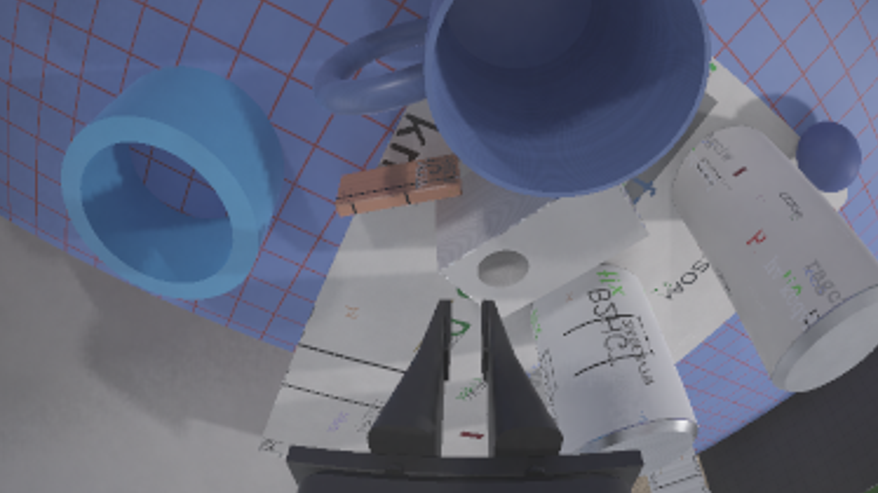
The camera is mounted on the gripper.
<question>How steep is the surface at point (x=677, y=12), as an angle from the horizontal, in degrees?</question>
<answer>89°</answer>
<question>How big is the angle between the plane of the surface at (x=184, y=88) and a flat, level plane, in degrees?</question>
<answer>90°</answer>
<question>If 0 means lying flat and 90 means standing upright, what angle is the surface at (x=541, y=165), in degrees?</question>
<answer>89°</answer>
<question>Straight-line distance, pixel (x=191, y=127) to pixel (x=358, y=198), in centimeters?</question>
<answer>7.8 cm</answer>
